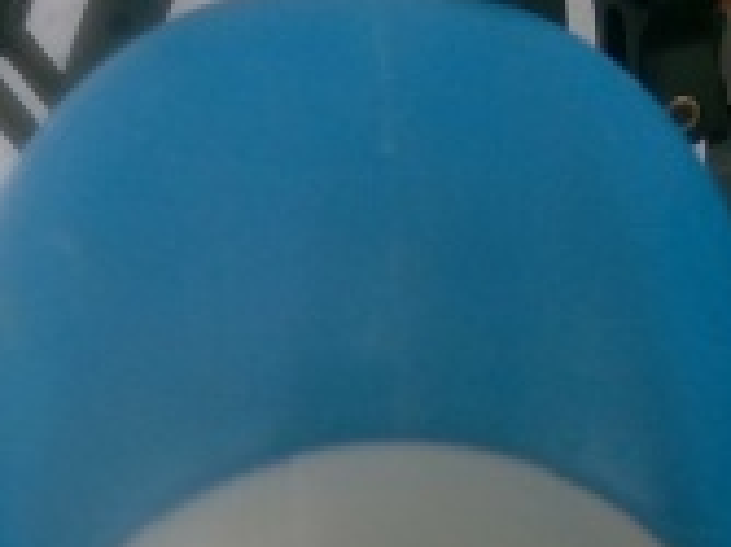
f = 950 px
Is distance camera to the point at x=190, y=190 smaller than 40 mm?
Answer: no
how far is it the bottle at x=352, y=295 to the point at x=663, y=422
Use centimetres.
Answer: 2.5
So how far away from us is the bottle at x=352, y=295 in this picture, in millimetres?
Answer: 71
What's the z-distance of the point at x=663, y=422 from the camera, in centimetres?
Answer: 7.4
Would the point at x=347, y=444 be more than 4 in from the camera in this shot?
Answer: no
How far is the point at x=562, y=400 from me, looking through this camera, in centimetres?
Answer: 7.3
